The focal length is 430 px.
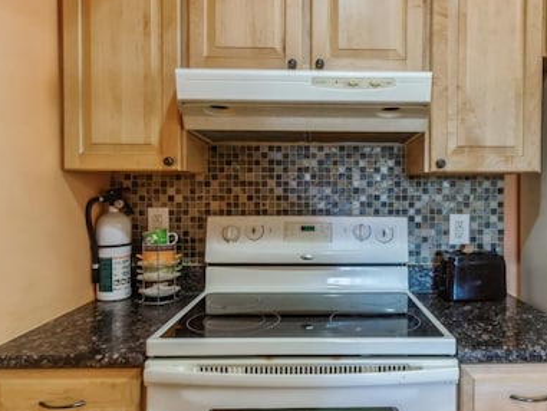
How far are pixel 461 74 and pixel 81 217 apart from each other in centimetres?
140

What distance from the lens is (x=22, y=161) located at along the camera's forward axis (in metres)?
1.31

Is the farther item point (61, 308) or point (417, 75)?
point (61, 308)

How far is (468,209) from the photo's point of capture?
1645 mm

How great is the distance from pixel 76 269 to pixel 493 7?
5.44ft

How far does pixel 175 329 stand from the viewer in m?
1.24

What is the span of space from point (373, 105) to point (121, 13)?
864 millimetres

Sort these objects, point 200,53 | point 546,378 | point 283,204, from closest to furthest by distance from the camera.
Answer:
point 546,378, point 200,53, point 283,204

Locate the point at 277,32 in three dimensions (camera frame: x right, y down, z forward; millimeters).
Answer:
(22, -559, 1411)

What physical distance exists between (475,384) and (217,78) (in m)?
1.09

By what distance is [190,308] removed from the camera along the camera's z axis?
4.83ft

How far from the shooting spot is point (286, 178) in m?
1.72

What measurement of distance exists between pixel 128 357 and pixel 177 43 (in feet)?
3.13

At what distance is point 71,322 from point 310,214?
89cm

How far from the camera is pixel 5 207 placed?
124 cm

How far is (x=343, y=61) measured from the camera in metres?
1.39

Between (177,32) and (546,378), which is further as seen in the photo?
(177,32)

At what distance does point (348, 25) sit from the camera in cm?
139

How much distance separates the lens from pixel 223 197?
1.75m

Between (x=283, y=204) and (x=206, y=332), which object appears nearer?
(x=206, y=332)

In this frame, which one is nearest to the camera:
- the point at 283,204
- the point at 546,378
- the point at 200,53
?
the point at 546,378

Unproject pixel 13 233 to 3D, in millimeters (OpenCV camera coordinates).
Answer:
(-704, 80, 1272)

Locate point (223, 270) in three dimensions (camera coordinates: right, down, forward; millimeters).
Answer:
(-184, 253, 1663)
